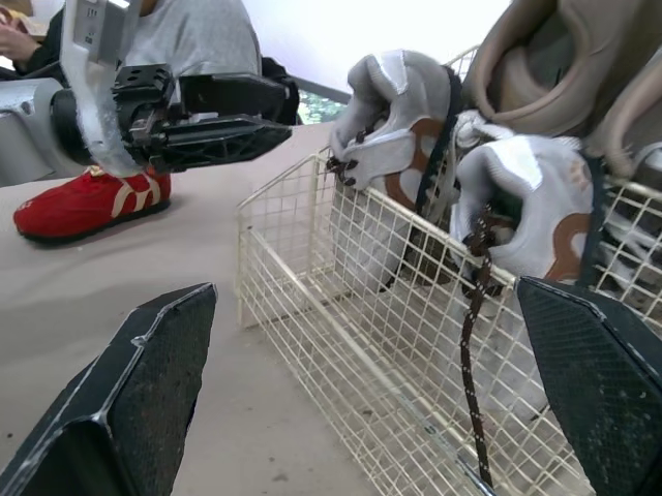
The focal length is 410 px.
The real-world distance between the point at <74, 215> and the point at <447, 167> is approximately 0.352 metres.
In the comparison between the point at <558, 254> and the point at <63, 199>, the closer to the camera is the point at <558, 254>.
The point at <341, 129> lies at roughly 0.255 metres from the camera.
